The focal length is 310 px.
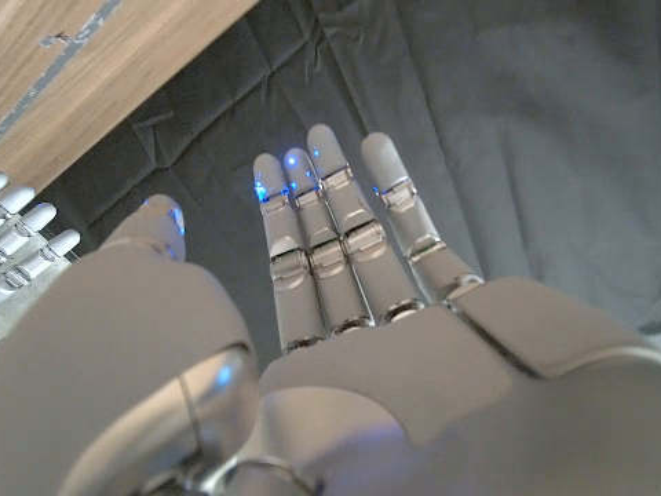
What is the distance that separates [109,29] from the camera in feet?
0.800

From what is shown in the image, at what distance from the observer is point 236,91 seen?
21.24 inches

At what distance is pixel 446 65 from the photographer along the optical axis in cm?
50.8

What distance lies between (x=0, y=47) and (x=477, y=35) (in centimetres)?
55.5

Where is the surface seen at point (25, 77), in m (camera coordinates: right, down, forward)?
(-0.240, -0.123, 0.225)

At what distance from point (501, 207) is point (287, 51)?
0.454 metres

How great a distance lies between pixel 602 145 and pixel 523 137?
0.116 metres

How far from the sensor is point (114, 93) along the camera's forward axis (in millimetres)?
352

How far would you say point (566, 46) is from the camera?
48.0 centimetres

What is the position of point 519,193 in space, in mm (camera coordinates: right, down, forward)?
(331, -87, 571)

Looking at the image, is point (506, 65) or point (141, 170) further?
point (141, 170)

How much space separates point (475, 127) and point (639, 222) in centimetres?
32.1

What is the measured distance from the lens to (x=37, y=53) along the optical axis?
0.213 metres

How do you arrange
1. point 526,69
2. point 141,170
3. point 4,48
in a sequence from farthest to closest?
1. point 141,170
2. point 526,69
3. point 4,48

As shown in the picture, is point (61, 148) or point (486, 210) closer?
point (61, 148)

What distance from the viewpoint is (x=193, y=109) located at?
21.79 inches

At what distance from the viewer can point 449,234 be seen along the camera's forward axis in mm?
608

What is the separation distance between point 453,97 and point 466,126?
0.160ft

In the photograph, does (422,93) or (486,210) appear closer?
(422,93)

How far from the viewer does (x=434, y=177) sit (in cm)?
57.3

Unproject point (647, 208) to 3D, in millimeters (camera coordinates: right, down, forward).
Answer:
(527, -59, 558)

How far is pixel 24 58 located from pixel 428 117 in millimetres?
513

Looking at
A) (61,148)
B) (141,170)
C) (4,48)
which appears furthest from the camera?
(141,170)
